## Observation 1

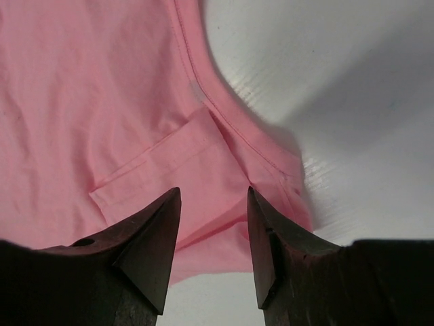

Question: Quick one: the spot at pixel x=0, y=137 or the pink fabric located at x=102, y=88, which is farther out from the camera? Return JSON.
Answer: {"estimate": "spot at pixel x=0, y=137"}

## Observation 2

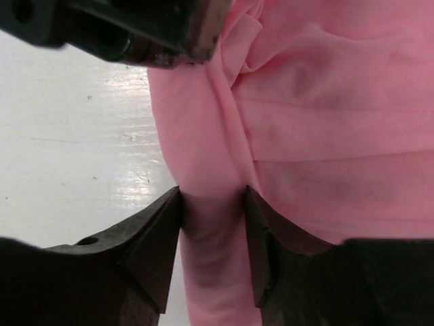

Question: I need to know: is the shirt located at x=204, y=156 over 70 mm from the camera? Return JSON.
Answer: {"estimate": true}

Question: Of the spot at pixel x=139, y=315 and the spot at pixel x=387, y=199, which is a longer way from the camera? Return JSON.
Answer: {"estimate": "spot at pixel x=387, y=199"}

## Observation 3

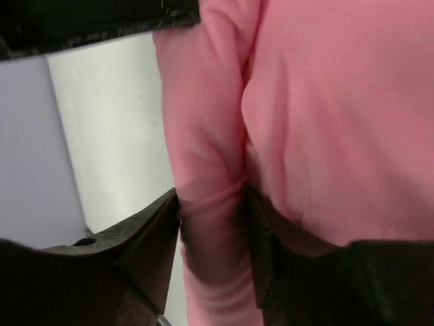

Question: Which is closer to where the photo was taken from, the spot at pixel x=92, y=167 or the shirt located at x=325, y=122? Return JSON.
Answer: {"estimate": "shirt located at x=325, y=122"}

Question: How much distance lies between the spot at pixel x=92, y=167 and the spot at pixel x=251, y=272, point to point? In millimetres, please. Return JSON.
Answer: {"estimate_mm": 357}

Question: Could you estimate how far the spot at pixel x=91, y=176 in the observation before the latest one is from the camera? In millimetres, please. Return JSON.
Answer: {"estimate_mm": 164}

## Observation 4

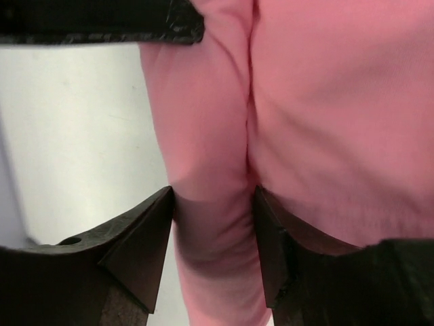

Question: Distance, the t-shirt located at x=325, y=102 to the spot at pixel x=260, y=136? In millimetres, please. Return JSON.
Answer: {"estimate_mm": 35}

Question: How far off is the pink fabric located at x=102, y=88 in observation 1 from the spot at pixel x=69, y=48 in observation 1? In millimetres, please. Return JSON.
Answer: {"estimate_mm": 44}

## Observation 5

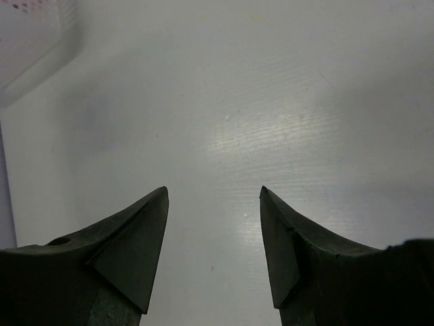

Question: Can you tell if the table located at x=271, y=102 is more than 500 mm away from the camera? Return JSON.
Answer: {"estimate": false}

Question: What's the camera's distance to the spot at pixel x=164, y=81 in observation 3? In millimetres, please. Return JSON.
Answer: {"estimate_mm": 125}

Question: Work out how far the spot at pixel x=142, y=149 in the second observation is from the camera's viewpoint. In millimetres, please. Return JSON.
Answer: {"estimate_mm": 158}

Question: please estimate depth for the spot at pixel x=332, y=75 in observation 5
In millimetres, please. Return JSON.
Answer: {"estimate_mm": 233}

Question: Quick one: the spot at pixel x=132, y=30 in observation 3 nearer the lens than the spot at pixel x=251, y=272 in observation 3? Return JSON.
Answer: {"estimate": true}

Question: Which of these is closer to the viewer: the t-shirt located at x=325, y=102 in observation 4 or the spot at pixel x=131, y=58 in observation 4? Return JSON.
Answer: {"estimate": "t-shirt located at x=325, y=102 in observation 4"}

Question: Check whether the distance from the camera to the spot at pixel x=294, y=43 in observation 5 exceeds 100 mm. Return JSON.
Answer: {"estimate": true}

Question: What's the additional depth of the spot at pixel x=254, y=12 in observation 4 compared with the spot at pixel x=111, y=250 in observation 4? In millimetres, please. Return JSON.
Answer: {"estimate_mm": 49}

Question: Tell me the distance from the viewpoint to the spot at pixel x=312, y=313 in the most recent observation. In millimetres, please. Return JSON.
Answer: {"estimate_mm": 69}

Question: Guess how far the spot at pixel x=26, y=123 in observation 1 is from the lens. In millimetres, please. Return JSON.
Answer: {"estimate_mm": 283}

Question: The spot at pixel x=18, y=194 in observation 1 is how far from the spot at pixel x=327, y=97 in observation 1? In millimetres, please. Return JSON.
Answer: {"estimate_mm": 380}

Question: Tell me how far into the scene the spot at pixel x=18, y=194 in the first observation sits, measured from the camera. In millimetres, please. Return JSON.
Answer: {"estimate_mm": 339}

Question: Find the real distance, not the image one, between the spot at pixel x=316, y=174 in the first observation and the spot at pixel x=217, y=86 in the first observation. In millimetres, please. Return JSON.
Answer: {"estimate_mm": 95}

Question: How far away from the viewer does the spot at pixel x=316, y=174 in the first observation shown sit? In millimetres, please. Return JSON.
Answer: {"estimate_mm": 189}

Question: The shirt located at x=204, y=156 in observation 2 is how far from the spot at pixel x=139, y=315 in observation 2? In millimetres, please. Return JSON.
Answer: {"estimate_mm": 78}

